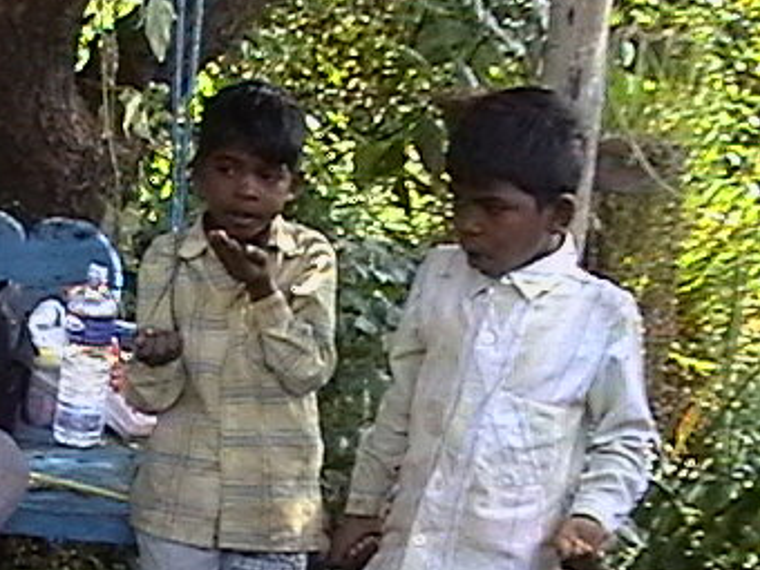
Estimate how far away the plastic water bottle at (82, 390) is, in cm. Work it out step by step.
Edges: (88, 346), (75, 448)
Actual span ≈ 20.0 cm
Apparent span = √((88 - 75)² + (448 - 346)²) = 103 px
Focal length ≈ 2110 px
Distance = focal length × actual span / apparent span = 2110 × 20.0 / 103 = 409.7 cm
